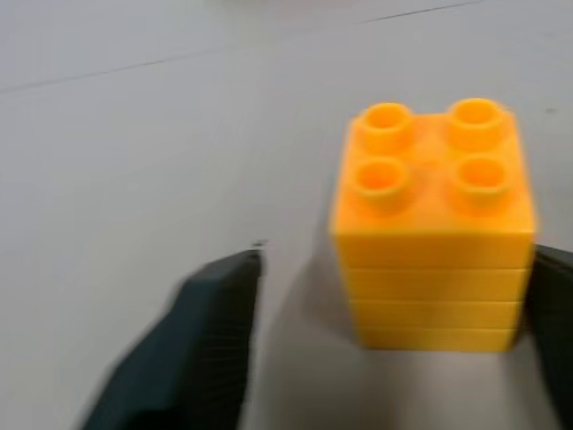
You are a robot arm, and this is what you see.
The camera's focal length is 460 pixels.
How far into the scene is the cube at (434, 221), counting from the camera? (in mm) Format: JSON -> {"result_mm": 73}
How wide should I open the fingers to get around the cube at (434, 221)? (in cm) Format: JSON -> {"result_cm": 3.2}
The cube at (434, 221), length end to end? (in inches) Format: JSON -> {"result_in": 1.9}
